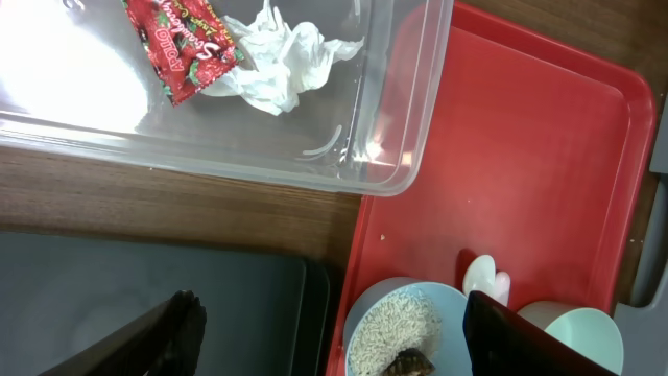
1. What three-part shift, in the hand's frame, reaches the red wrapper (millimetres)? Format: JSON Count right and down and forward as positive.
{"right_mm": -89, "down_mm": -55, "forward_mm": 159}
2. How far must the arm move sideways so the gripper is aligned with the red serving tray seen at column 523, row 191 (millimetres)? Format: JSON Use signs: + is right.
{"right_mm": 185}
